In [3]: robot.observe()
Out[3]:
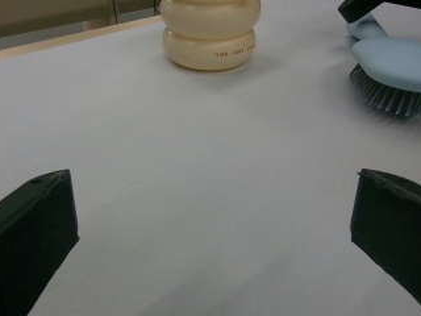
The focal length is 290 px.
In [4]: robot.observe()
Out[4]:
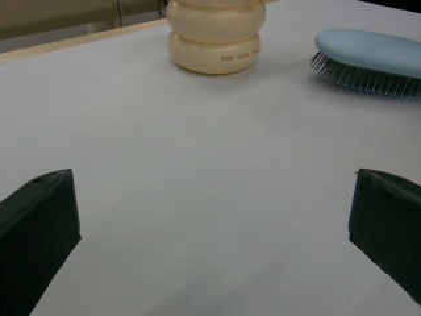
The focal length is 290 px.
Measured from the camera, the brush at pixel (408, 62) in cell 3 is 23.9 centimetres away.
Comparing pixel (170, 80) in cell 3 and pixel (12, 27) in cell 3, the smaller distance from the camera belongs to pixel (170, 80) in cell 3.
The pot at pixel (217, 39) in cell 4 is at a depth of 27.6 centimetres.
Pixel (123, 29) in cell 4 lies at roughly 46.5 centimetres from the camera.
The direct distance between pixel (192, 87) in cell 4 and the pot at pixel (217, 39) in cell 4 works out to 5.1 centimetres.
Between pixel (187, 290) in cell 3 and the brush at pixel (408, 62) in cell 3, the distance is 24.3 centimetres.
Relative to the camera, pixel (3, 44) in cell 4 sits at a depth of 131.4 centimetres.
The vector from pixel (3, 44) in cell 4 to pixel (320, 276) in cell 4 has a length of 169.6 centimetres.
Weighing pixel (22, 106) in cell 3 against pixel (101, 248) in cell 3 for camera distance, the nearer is pixel (101, 248) in cell 3.
